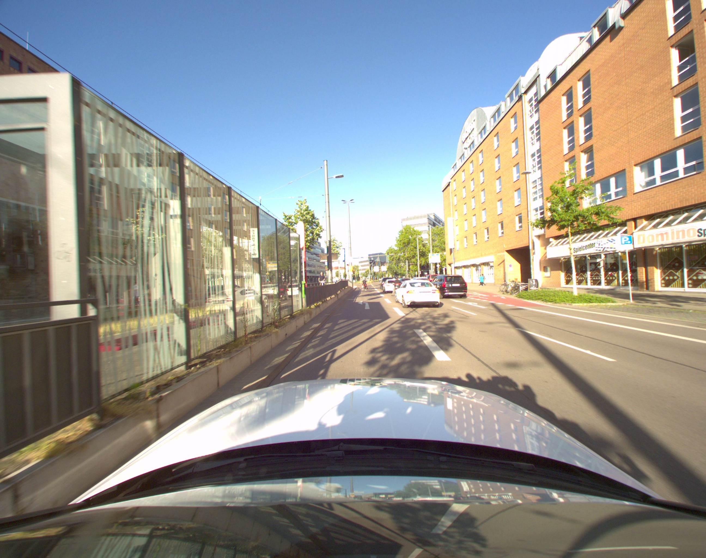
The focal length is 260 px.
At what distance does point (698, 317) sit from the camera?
886cm

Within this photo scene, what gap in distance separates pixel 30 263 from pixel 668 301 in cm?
4783

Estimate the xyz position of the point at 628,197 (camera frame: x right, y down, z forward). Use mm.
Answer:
(17547, -5107, 17135)

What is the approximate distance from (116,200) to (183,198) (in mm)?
870

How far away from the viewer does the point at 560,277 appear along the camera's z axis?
2438 cm

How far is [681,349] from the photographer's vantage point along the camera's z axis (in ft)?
17.7

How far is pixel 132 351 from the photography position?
8.37 ft

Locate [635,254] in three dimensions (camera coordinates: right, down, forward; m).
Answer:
(18.77, -1.56, 17.89)

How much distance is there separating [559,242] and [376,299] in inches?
709

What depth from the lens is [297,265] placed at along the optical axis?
9022 millimetres

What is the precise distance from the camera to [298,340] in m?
6.14

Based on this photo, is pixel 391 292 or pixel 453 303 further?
pixel 391 292

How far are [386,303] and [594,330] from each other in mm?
10153

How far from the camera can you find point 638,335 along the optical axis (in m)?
6.69

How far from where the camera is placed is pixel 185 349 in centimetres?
331

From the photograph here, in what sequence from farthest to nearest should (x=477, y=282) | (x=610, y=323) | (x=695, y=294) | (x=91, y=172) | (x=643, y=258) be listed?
1. (x=477, y=282)
2. (x=643, y=258)
3. (x=695, y=294)
4. (x=610, y=323)
5. (x=91, y=172)

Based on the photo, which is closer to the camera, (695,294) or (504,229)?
(695,294)

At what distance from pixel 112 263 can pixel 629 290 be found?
1022 inches

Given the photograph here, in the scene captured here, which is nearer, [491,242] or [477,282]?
[491,242]

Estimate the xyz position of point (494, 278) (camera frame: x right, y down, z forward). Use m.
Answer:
(18.53, 0.20, 35.94)

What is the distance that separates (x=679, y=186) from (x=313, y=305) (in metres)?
20.6

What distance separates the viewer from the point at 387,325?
8.62 meters

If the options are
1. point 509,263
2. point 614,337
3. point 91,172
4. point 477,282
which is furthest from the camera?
point 477,282
